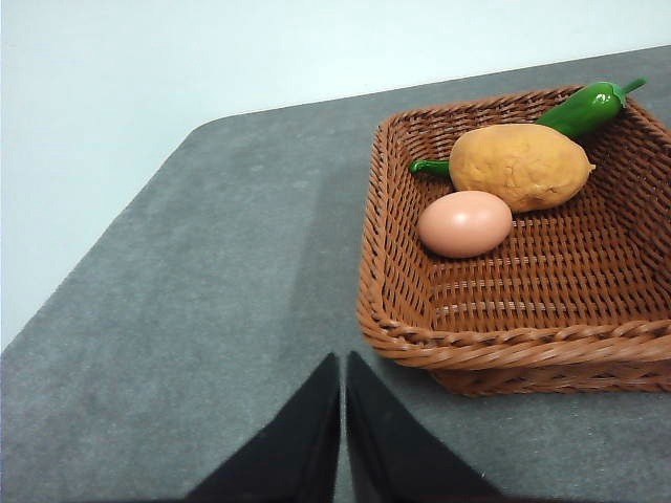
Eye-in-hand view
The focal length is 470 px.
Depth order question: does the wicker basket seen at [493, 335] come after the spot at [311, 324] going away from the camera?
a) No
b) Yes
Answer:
a
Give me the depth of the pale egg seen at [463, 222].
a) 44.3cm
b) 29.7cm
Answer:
b
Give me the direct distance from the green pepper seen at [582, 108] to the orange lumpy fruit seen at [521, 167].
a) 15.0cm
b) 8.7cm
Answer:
b
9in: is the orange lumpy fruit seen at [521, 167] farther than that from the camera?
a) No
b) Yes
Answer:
b
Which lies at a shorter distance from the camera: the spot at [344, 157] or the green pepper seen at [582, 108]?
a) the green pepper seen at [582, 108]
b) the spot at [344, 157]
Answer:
a
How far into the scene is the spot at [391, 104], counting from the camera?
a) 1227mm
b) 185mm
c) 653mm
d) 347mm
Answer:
c
